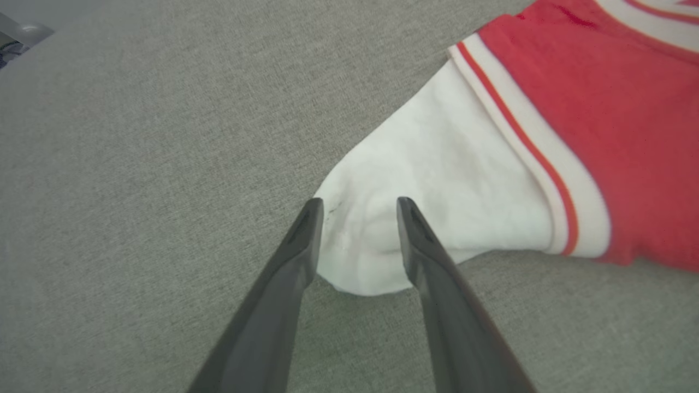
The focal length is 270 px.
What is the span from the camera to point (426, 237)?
85 mm

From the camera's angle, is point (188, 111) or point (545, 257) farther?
point (188, 111)

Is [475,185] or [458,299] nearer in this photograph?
[458,299]

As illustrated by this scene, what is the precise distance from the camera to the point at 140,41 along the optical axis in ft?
0.537

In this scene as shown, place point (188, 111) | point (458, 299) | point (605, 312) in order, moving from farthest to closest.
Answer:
1. point (188, 111)
2. point (605, 312)
3. point (458, 299)

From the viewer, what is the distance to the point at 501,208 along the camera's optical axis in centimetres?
11.1

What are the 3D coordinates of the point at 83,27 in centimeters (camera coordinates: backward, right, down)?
(-17.8, -18.8, -11.4)

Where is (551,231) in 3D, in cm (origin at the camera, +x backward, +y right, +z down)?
(-10.8, 8.4, 1.8)

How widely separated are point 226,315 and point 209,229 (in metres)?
0.042

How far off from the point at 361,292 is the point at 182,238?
0.092 m

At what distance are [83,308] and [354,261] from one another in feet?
0.472

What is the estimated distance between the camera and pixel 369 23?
0.480 ft

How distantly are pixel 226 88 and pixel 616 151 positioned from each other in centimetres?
18.7

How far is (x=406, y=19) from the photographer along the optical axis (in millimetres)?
145

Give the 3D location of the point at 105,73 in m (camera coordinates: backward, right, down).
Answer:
(-0.161, -0.152, -0.072)

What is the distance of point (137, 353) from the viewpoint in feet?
0.407

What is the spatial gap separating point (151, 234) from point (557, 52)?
215mm

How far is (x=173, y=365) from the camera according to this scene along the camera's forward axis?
0.398 feet

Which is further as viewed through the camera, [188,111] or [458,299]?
[188,111]

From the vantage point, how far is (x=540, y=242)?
0.111 meters

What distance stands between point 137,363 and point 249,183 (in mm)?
103

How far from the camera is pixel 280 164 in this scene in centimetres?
13.4

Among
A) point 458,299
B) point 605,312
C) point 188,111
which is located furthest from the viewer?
point 188,111
